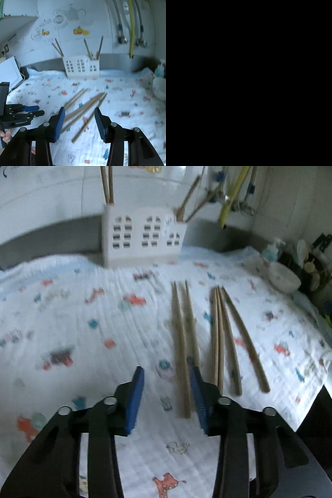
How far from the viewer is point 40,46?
0.505 m

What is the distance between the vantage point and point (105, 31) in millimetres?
403

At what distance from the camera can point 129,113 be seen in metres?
0.234

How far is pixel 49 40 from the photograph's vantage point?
1.564ft

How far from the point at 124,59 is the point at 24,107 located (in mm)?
559

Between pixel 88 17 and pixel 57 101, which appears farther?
pixel 88 17

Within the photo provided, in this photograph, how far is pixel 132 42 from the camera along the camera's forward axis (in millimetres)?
386

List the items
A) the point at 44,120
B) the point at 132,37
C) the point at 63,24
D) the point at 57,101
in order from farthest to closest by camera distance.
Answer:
1. the point at 63,24
2. the point at 132,37
3. the point at 57,101
4. the point at 44,120

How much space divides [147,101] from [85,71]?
0.338m

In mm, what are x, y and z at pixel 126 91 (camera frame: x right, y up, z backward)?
(196, -35, -328)

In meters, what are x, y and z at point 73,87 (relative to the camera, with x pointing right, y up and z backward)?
(-0.044, -0.022, -0.405)

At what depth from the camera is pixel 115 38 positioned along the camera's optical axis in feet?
1.361

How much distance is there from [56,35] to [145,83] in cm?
60.7

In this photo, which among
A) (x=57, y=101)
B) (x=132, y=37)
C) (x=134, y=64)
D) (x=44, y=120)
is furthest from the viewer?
(x=134, y=64)

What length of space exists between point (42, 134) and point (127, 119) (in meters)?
0.253

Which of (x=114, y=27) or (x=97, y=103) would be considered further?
(x=114, y=27)

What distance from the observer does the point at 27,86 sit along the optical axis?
0.487 metres

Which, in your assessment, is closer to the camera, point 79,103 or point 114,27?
point 79,103

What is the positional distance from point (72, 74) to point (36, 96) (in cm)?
23.5

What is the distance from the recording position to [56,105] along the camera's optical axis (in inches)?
12.26

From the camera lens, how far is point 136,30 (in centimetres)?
34.5

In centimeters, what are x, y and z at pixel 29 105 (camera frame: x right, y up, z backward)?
(-26.1, -10.6, -32.5)

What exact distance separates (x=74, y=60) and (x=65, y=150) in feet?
1.253
